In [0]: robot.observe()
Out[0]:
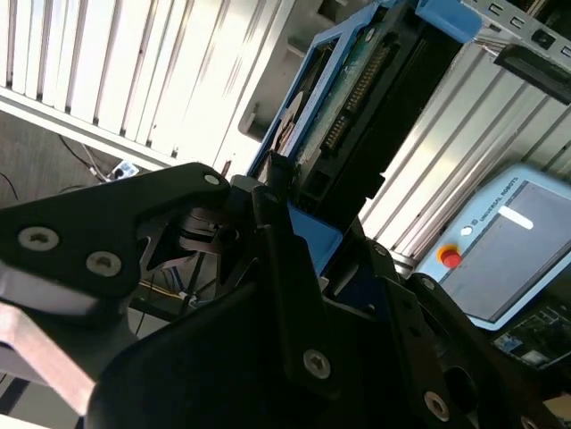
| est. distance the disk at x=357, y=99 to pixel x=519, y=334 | 2.11m. |
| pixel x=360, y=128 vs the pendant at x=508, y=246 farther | The pendant at x=508, y=246. |
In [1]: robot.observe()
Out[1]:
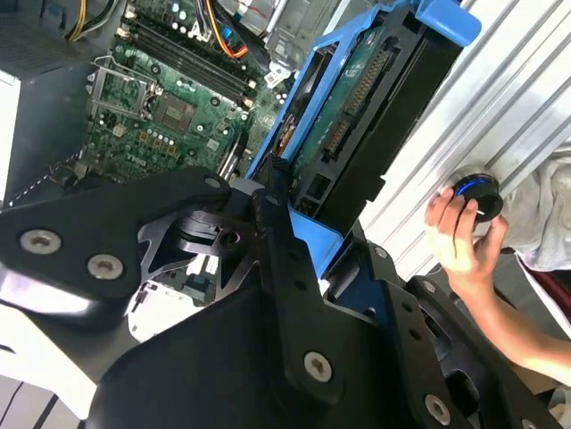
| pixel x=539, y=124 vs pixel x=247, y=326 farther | Pixel x=539, y=124. |
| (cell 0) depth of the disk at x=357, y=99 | 0.12m. |
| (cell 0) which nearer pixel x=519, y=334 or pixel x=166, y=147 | Pixel x=166, y=147. |
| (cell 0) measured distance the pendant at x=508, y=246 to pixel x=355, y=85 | 0.58m. |
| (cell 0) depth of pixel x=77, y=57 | 0.47m. |
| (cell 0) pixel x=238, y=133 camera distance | 0.52m. |
